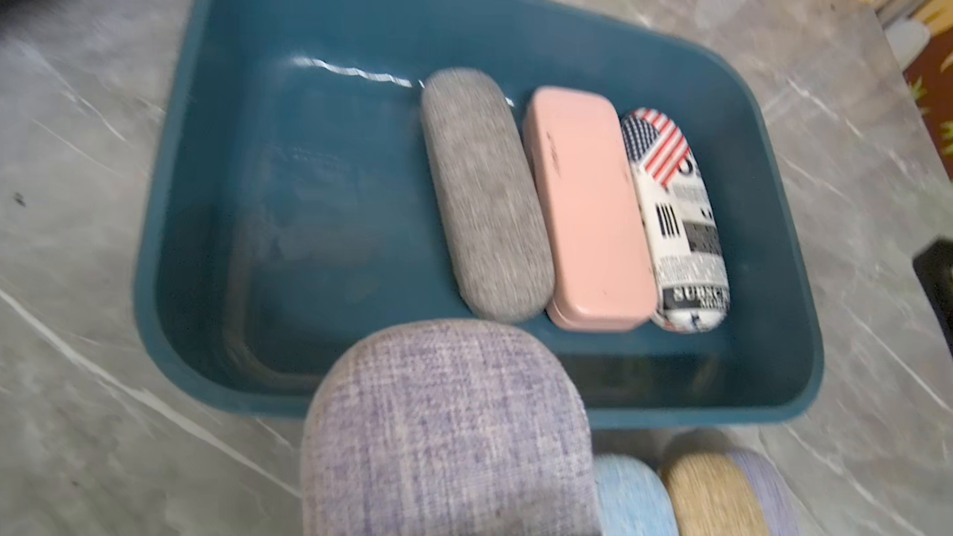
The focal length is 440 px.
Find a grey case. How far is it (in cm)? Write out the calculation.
Position in the image: (490, 207)
Edges: (439, 205), (533, 183)
Span in pixels = √((533 − 439)² + (205 − 183)²) = 97 px
True span ≈ 6.0 cm
Distance from the camera = focal length × true span ÷ span in pixels = 440 × 6.0 ÷ 97 = 27.2 cm
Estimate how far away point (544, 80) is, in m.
0.320
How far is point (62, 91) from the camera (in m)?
0.254
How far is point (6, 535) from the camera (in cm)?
19.2
